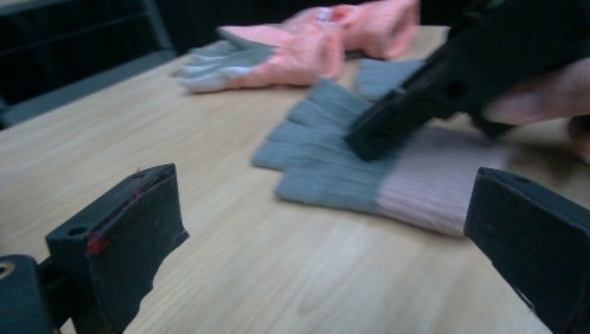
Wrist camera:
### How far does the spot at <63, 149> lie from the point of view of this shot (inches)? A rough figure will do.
Around 12 inches.

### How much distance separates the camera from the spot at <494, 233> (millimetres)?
The spot at <494, 233> sits about 76 millimetres away.

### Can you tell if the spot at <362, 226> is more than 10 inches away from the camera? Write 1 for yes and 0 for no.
0

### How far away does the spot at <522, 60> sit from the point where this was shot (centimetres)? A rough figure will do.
The camera is 13 centimetres from the spot at <522, 60>.

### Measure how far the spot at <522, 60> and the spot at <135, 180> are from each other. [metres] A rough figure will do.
0.15 metres or so.

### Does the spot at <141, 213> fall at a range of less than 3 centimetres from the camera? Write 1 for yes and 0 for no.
0

